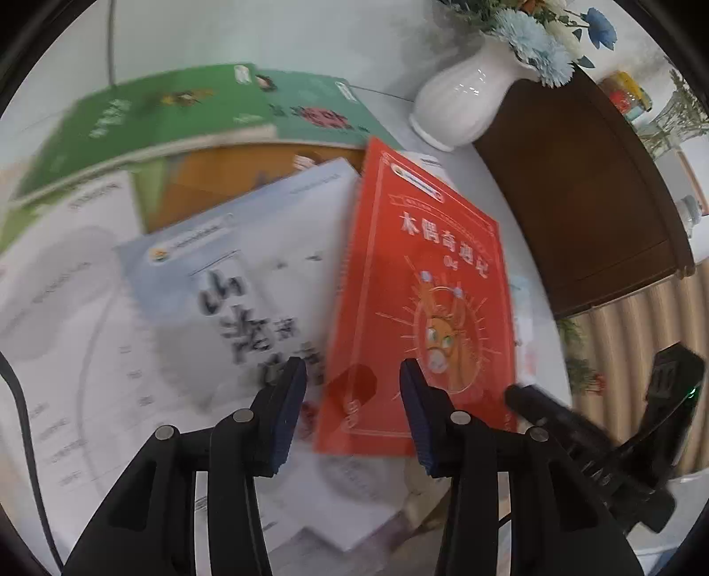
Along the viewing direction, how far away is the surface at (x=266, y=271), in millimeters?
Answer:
That's 132 millimeters.
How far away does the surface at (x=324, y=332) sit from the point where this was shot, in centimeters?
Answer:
Roughly 13.4 centimeters.
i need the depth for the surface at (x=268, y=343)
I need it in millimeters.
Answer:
About 121 millimeters from the camera.
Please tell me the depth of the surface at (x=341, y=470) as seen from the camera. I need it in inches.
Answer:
I'd say 4.5 inches.
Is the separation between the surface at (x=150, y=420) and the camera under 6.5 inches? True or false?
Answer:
True.
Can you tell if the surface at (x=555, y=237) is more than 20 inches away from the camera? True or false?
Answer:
False.
